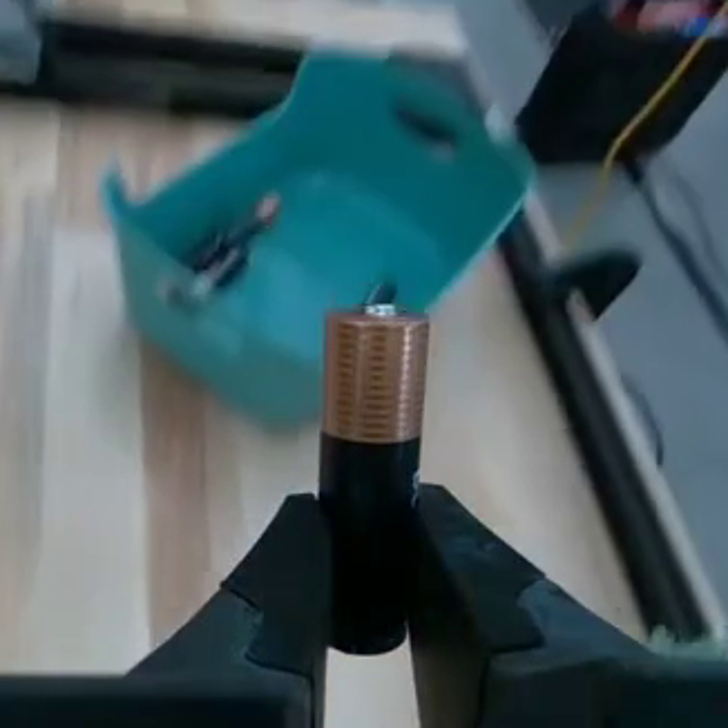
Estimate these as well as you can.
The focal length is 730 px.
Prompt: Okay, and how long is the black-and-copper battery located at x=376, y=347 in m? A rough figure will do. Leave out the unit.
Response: 0.05

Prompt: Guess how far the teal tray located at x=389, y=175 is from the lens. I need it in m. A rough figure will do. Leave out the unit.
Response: 0.43

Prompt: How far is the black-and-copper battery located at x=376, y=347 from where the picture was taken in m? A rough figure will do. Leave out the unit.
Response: 0.10

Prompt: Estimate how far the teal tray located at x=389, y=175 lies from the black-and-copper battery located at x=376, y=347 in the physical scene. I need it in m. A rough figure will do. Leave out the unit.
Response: 0.36

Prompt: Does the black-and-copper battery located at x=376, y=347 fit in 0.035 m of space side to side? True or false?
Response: True

